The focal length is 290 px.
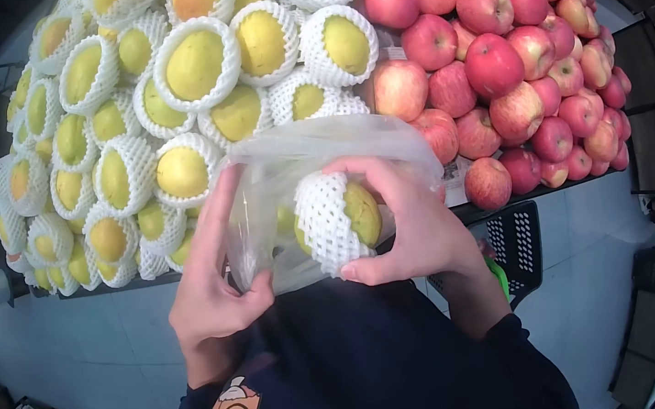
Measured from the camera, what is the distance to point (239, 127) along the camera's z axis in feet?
0.997

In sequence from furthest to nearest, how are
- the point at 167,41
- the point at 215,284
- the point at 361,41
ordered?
the point at 361,41
the point at 167,41
the point at 215,284

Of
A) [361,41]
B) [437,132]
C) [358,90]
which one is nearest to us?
[361,41]

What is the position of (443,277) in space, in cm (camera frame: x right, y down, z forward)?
(12.5, 7.9, 28.2)

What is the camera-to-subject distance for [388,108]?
1.132ft

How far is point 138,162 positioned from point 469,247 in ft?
1.154

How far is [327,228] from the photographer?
208mm

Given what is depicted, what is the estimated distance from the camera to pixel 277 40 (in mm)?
262

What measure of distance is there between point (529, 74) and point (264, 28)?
0.365 meters

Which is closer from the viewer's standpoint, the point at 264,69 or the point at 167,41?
the point at 167,41

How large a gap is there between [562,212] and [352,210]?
7.111 ft

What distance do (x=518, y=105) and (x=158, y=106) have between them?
44.6 cm

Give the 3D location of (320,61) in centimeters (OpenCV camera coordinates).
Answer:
(-0.9, -15.1, 27.5)

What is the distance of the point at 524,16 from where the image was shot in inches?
10.30

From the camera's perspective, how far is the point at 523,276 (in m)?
1.006

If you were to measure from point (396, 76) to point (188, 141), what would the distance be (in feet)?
0.848

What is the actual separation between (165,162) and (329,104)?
20.3 centimetres

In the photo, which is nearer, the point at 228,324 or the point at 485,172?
the point at 228,324

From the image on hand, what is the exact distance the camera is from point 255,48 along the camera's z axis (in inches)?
10.10

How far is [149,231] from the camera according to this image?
0.312m

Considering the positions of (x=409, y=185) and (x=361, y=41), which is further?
(x=361, y=41)

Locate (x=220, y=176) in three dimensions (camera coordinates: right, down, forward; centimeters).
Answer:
(-7.4, -2.0, 18.6)

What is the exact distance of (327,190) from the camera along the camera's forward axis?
0.218m
